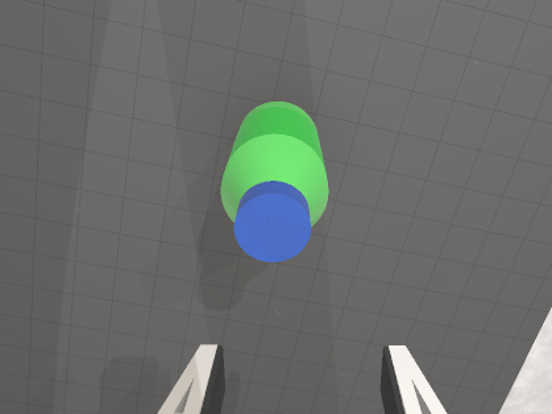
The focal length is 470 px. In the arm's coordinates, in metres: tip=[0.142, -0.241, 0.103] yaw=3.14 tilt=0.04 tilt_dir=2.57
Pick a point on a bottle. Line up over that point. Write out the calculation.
Bottle: at (274, 182)
Going straight down, the gripper lands at: (297, 235)
Offset right in the image ≈ -0.009 m
Offset up in the image ≈ 0.018 m
Image right, in the arm's axes = (cos(yaw), sin(yaw)) = (cos(3.14), sin(3.14)) = (-1.000, 0.002)
Image up, in the arm's axes = (-sin(yaw), cos(yaw)) = (-0.002, -1.000)
Move = offset right × image right + offset up × image up = -0.009 × (-1.000, 0.002) + 0.018 × (-0.002, -1.000) = (0.009, -0.018) m
Target = tip + move = (0.142, -0.241) + (0.009, -0.018) = (0.151, -0.259) m
Length of the move = √(0.009² + (-0.018)²) = 0.02012 m
Already lined up (within 0.02 m)? 0.02012 ≥ 0.02, so no
